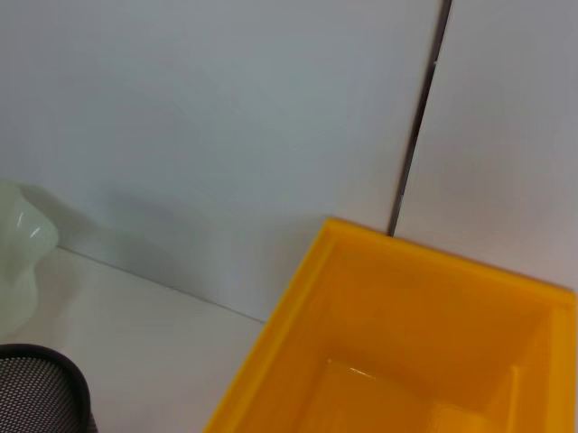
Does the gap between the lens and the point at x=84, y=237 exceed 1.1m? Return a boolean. False
